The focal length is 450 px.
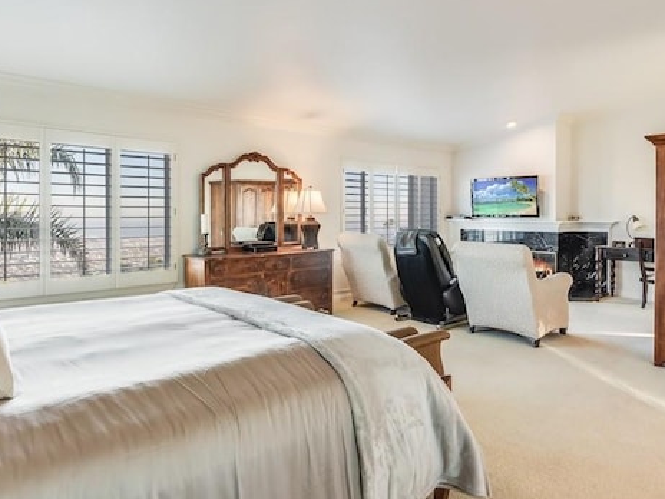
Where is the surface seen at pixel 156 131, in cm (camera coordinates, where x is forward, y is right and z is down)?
(451, -181, -122)

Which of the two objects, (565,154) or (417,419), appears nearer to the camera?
(417,419)

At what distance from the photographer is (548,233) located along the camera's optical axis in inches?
281

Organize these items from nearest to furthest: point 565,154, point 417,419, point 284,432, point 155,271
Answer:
point 284,432 < point 417,419 < point 155,271 < point 565,154

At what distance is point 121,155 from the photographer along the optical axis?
4.22m

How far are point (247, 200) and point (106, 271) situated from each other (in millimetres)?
1740

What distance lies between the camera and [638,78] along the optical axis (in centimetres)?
574

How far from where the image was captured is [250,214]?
5.19 m

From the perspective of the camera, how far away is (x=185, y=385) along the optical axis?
1288 mm

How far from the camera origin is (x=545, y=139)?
715 centimetres

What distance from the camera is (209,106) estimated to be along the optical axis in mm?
4760

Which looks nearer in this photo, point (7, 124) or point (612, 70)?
point (7, 124)

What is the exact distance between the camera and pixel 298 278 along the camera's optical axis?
5269 mm

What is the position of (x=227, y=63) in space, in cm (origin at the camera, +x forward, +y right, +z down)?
(389, -93, -163)

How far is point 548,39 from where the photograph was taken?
14.0 feet

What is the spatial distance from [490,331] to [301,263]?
2122mm

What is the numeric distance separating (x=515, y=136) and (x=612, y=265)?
7.82ft

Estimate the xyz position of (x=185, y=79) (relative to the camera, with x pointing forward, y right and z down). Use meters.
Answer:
(4.07, -1.37, -1.57)

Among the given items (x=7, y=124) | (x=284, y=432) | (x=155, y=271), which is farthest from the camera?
(x=155, y=271)

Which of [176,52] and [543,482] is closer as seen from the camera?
[543,482]

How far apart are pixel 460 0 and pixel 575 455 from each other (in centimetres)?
303

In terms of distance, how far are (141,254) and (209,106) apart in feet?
5.69

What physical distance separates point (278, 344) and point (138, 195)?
11.0 ft
